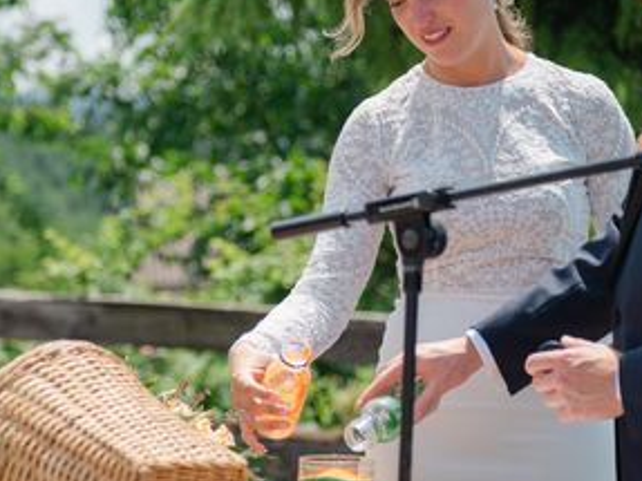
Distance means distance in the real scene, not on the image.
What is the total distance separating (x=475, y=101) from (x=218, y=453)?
4.43 ft

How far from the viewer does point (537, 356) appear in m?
2.99

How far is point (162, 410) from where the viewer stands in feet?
10.4

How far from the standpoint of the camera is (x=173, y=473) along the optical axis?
3005 mm

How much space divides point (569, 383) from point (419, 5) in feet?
4.31

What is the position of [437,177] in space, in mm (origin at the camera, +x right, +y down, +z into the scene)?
(218, -117, 4161)

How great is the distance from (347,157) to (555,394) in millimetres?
1287

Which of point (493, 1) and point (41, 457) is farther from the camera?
point (493, 1)

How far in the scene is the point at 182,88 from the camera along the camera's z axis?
892 inches

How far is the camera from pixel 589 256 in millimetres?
3448

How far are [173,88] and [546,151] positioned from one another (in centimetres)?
1879

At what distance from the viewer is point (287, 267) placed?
1101 centimetres

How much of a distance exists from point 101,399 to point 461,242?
1176mm

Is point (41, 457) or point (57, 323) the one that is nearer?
point (41, 457)

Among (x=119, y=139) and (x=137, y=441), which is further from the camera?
(x=119, y=139)

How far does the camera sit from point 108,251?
12112 mm

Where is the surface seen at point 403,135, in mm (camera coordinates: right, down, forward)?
(157, -200, 4220)

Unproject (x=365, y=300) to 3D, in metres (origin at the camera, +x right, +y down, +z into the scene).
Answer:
(0.22, 0.30, 11.05)

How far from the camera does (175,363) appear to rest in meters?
10.9

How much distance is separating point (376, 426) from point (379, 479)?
61cm

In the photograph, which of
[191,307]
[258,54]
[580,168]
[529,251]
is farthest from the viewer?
[258,54]

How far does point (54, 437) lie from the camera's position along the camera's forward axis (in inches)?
121

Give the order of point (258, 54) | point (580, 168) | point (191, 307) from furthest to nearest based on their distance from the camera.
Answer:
point (258, 54) → point (191, 307) → point (580, 168)
